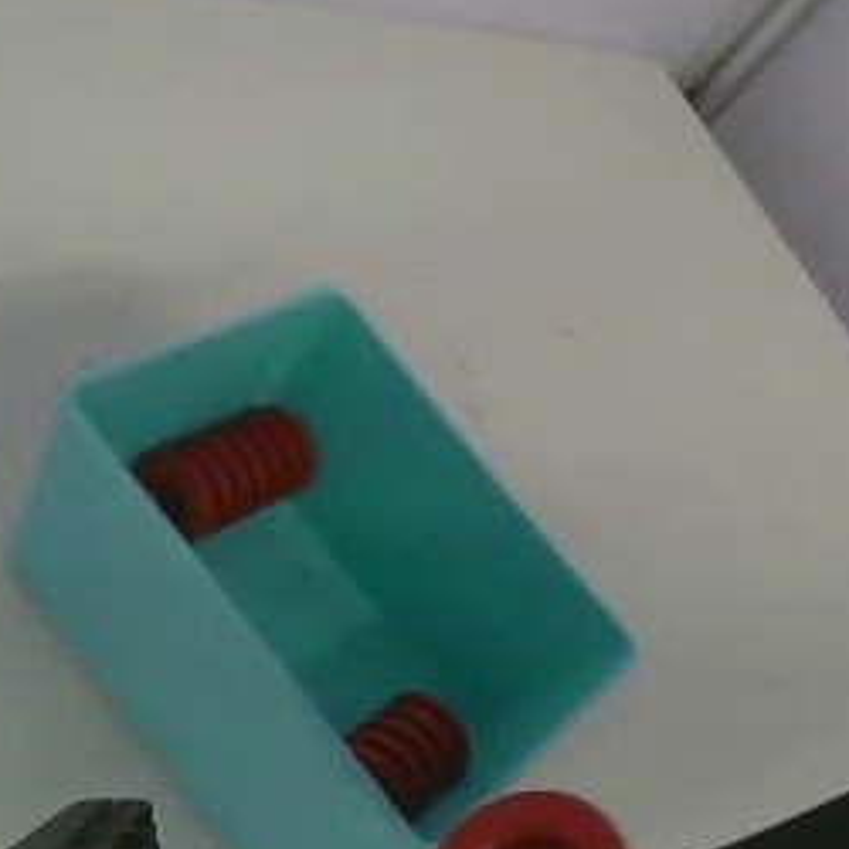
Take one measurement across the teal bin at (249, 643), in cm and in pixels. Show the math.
True size ≈ 12.0 cm
Opposite edges: (129, 718), (463, 445)
Size in the image = √((463 - 129)² + (718 - 445)²) = 431 px
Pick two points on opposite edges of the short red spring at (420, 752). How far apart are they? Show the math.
True size ≈ 2.8 cm
Opposite edges: (384, 706), (447, 787)
Size in the image = √((447 - 384)² + (787 - 706)²) = 103 px
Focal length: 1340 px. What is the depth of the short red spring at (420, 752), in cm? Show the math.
Depth = focal length · true size / size in the image = 1340 · 2.8 / 103 = 36.4 cm
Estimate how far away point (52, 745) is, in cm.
33.7
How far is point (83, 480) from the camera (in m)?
0.319
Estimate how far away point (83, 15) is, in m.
0.515
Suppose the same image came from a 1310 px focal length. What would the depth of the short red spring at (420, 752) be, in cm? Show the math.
Depth = focal length · true size / size in the image = 1310 · 2.8 / 103 = 35.6 cm
